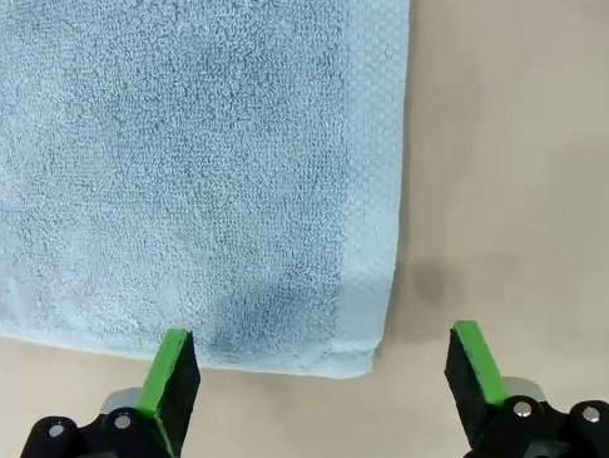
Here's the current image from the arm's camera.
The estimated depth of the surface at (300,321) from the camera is 16.0cm.
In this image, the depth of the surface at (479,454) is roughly 8.1cm.
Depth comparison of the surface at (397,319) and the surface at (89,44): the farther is the surface at (397,319).
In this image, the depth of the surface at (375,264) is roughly 14.9cm.
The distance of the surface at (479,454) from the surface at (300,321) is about 8.8cm.
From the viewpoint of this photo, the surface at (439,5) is 11.5cm away.
